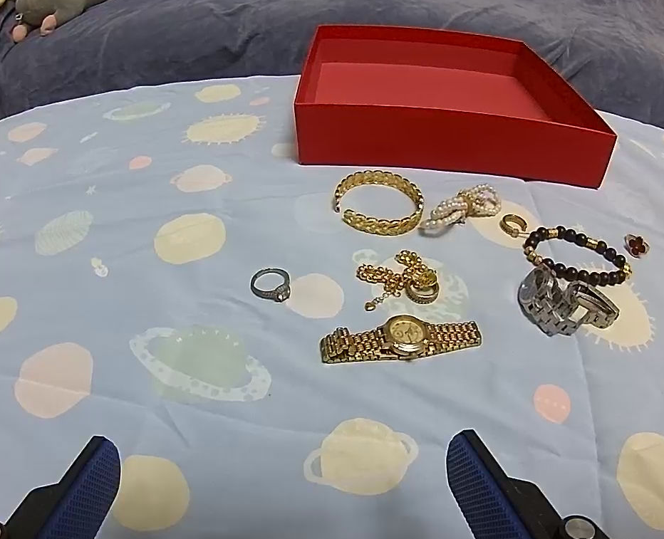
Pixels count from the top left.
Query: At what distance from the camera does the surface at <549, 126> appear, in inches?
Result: 10.8 inches
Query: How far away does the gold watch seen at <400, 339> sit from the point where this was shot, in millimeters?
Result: 200 millimeters
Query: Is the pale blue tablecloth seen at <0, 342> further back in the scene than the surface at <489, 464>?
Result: Yes
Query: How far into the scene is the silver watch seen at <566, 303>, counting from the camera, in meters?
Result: 0.219 meters
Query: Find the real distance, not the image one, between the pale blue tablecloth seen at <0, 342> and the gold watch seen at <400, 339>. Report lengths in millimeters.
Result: 221 millimeters
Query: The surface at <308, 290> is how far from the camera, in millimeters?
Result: 228 millimeters
